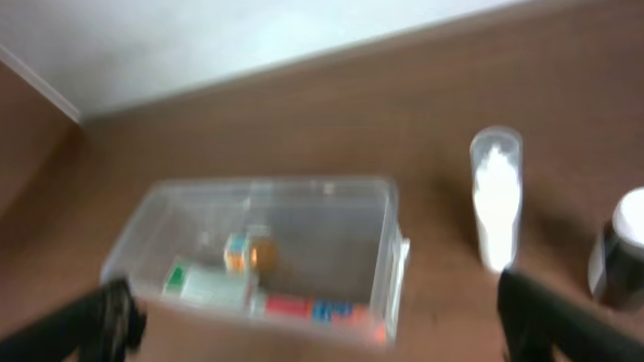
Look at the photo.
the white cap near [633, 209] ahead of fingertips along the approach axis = 10.5 cm
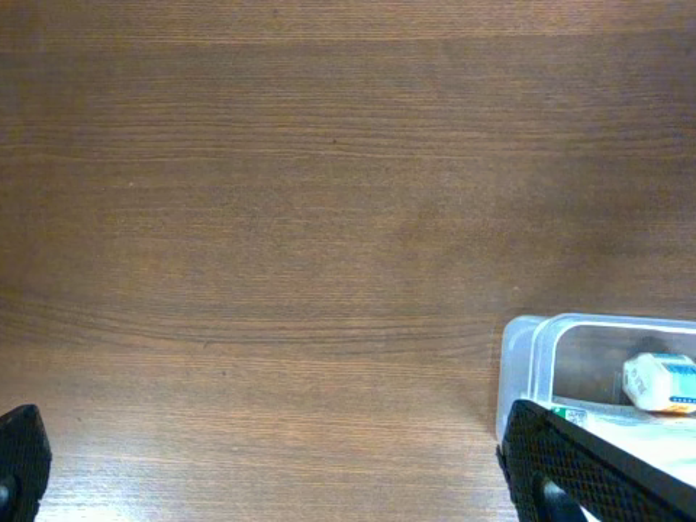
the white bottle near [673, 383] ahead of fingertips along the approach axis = 19.6 cm
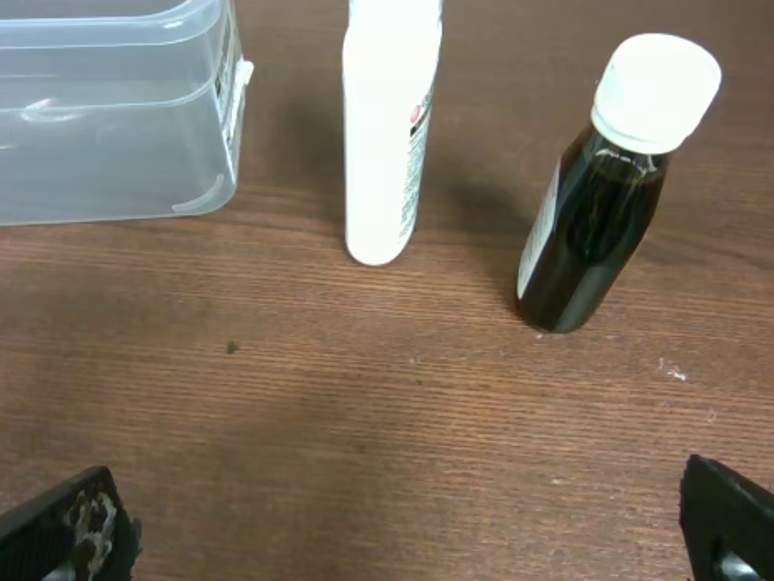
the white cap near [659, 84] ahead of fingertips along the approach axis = 8.9 cm
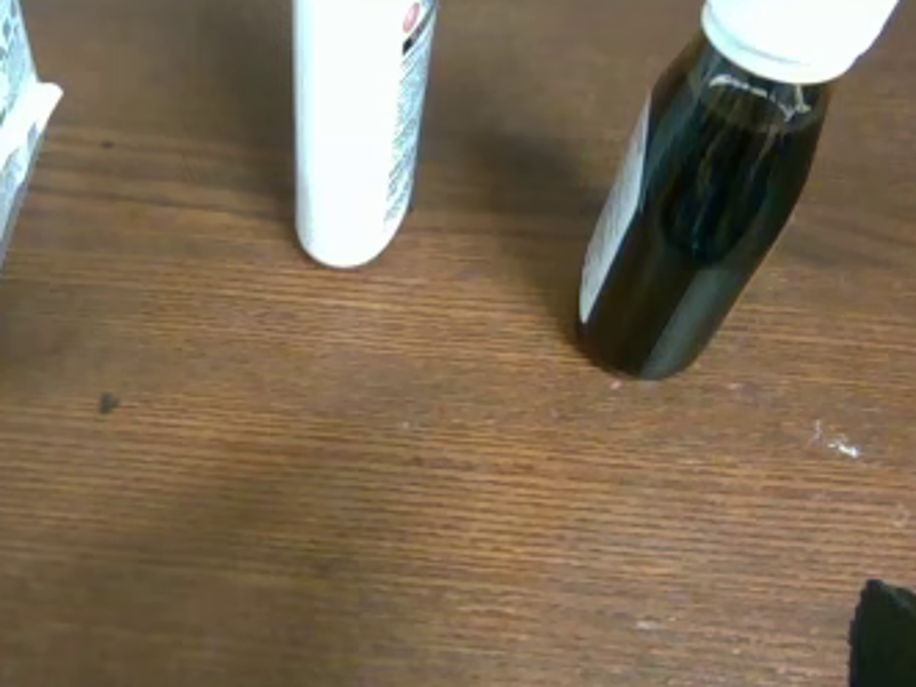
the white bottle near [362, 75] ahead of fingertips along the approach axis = 12.5 cm
